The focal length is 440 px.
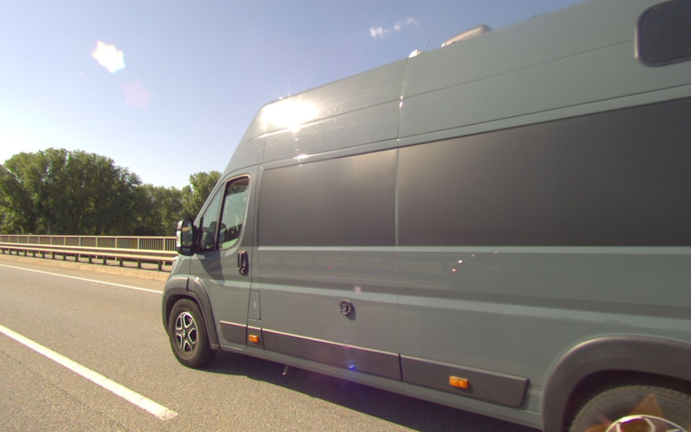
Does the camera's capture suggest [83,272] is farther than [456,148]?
Yes

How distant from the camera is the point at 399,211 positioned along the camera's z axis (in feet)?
9.76

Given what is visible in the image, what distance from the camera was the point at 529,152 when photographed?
2504 millimetres

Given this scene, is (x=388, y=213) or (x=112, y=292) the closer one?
(x=388, y=213)

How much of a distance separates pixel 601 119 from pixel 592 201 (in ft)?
1.30

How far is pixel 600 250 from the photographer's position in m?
2.23

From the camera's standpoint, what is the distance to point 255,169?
3945 mm

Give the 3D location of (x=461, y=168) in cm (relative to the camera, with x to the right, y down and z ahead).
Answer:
(69, -27, 269)

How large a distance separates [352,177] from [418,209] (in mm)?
623

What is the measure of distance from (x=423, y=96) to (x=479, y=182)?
69 cm

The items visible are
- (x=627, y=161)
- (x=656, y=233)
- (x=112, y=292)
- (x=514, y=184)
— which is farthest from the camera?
(x=112, y=292)

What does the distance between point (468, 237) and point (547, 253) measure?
17.3 inches

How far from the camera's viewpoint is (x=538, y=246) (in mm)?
2440

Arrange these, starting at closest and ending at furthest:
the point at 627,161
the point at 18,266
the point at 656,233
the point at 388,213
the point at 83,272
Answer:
the point at 656,233 → the point at 627,161 → the point at 388,213 → the point at 83,272 → the point at 18,266

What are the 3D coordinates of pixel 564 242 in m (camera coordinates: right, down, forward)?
(1.12, 0.13, 2.34)

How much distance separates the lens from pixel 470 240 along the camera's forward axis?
2654 millimetres

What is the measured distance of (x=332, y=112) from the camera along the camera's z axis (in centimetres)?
345

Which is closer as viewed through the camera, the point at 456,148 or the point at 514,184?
the point at 514,184

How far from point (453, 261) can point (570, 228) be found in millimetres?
658

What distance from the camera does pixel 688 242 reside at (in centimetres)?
204

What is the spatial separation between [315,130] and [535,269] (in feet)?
6.23

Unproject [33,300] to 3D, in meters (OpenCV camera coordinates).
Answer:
(-6.64, 1.76, 8.90)

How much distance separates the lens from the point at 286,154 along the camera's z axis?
364 cm
